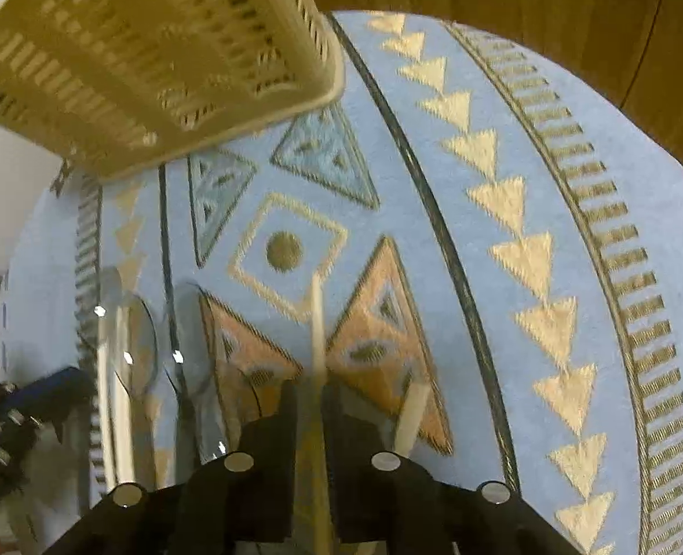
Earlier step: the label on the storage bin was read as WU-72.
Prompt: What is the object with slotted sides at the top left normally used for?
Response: It is normally used for holding or storing small items.

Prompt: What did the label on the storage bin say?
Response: WU-72

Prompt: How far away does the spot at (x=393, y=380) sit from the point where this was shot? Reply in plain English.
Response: The depth is 131 millimeters.

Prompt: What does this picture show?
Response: A dark gripper is over a light blue patterned cloth with pale sticks, clear spoon-shaped utensils and part of a cream plastic basket on it.

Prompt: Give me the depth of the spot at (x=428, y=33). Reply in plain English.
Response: Roughly 171 millimeters from the viewpoint.

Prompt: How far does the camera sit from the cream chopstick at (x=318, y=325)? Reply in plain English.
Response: Somewhere near 144 millimeters.

